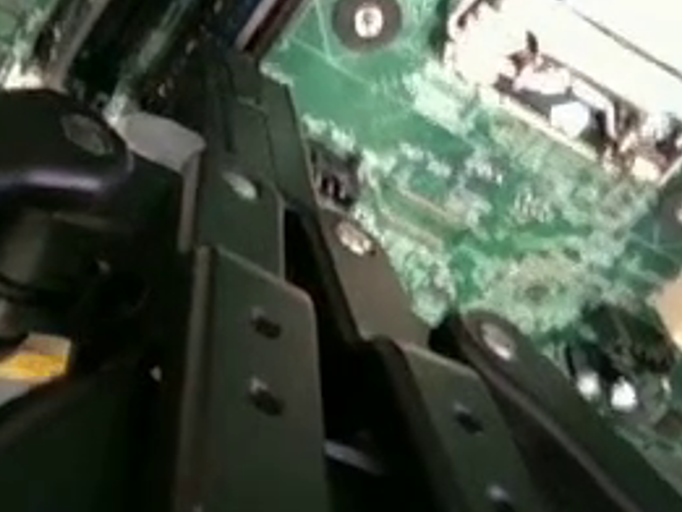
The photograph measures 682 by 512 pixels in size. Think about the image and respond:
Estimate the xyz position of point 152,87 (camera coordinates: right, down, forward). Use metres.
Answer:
(-0.033, -0.030, 0.180)

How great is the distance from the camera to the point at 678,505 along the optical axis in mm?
117

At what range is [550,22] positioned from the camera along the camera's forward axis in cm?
18.2

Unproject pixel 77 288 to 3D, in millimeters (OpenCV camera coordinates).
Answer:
(-29, 4, 113)

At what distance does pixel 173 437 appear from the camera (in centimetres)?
7.8

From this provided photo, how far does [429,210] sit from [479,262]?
1.7cm

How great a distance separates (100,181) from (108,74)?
0.233ft

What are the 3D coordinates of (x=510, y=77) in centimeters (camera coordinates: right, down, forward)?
(2.9, -3.2, 19.0)

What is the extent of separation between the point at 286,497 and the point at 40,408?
0.83 inches

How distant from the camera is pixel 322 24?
18.2cm

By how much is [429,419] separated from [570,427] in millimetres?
29

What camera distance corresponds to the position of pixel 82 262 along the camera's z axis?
112 mm

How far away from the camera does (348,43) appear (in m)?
0.184

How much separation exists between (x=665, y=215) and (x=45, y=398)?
0.156 metres

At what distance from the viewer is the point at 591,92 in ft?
0.631

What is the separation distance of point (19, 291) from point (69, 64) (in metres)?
0.067

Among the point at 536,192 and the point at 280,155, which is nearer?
the point at 280,155

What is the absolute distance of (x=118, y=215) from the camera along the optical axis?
0.114 meters

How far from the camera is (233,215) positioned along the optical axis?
0.117 m
